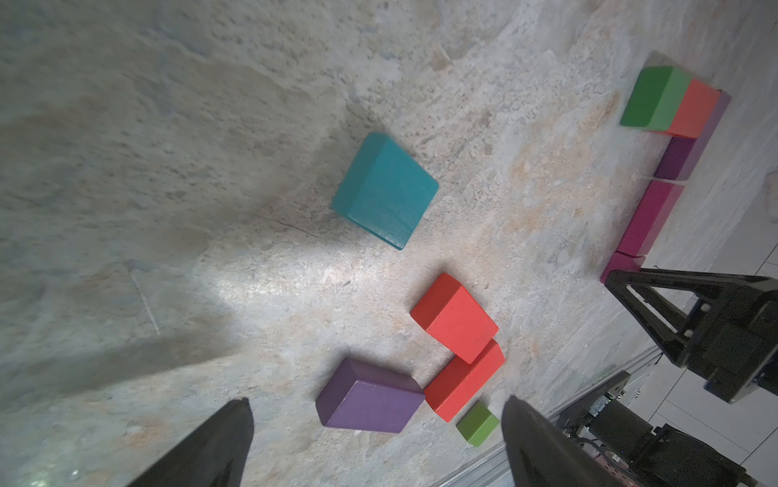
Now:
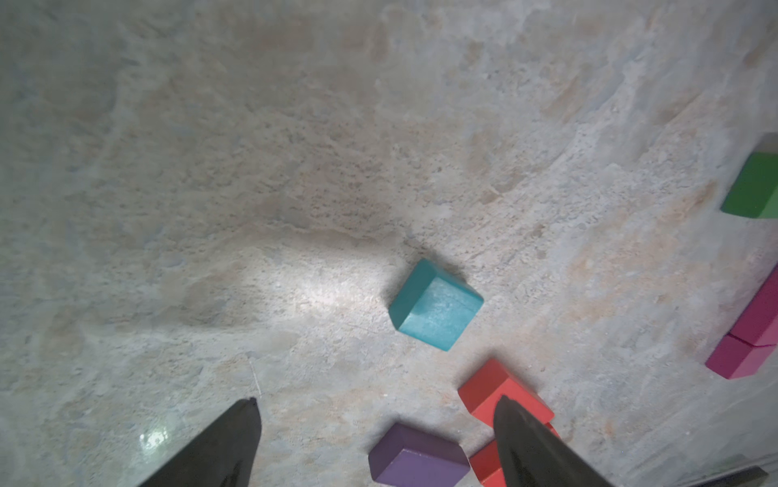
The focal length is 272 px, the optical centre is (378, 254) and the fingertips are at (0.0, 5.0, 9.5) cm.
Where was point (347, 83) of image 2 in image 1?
out of view
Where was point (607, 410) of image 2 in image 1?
[534, 328]
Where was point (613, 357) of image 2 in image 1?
[541, 272]
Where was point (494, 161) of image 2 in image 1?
[445, 13]
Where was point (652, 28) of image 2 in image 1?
out of view
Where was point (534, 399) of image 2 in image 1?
[483, 311]
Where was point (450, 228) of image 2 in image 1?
[399, 97]
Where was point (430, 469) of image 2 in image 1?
[385, 401]
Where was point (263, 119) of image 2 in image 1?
out of view
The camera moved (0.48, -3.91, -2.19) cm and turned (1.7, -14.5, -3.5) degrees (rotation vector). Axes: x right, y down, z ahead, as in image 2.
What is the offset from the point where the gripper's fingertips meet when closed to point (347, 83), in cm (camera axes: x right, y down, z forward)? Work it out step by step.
Same point in image 1: out of view, so can't triangulate
Depth ≈ 8.8 cm
Right of the camera ≈ -1.0 cm
Down from the camera ≈ -5.2 cm
Offset = (right, down, depth) − fingertips = (-1.0, -5.2, 8.8) − (0.0, 5.0, 9.5) = (-1.0, -10.2, -0.7) cm
Is that point where the fingertips would close? no
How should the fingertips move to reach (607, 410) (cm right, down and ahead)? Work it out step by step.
Same point in image 1: (534, 328)
Lens distortion: small, but non-square pixels can throw off triangulation
Depth ≈ 21.4 cm
Right of the camera ≈ 18.1 cm
Down from the camera ≈ 11.5 cm
Offset = (right, down, depth) − fingertips = (18.1, 11.5, 21.4) − (0.0, 5.0, 9.5) = (18.1, 6.5, 11.9) cm
Is that point where the fingertips would close? no
